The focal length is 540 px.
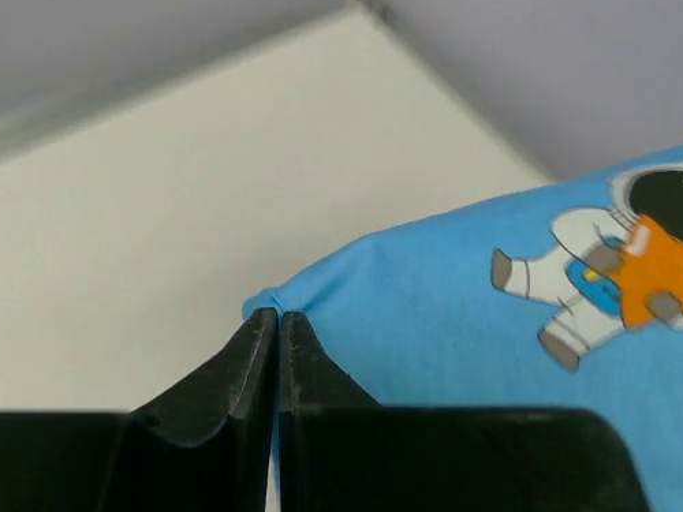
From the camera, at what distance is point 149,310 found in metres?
0.54

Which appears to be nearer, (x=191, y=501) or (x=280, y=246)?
(x=191, y=501)

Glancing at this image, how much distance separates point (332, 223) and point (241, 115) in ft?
0.66

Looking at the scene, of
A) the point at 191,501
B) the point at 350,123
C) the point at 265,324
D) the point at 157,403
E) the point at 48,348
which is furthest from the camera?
the point at 350,123

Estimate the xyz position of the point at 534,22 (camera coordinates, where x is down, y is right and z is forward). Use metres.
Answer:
(-0.276, 0.228, 0.648)

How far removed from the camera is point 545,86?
0.68m

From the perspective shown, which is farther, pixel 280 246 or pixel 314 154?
pixel 314 154

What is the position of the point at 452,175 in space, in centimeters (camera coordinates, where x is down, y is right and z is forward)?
(-10.9, 14.9, 73.7)

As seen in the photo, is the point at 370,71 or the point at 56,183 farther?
the point at 370,71

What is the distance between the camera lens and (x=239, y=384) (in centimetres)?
9.0

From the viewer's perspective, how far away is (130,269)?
556 mm

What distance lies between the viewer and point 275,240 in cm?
61.8

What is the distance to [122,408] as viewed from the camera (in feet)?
1.59

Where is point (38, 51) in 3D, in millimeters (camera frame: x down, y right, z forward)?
(-202, -297, 500)

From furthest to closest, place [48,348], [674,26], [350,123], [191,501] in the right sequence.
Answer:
[350,123] → [674,26] → [48,348] → [191,501]

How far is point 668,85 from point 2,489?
684 mm

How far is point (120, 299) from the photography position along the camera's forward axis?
0.54 m

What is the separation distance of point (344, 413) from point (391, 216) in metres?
0.65

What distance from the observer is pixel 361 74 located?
0.80 meters

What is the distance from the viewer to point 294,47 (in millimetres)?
771

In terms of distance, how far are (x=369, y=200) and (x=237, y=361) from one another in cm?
59.0

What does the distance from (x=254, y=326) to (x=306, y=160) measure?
0.58 meters

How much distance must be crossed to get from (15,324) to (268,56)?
0.48 metres
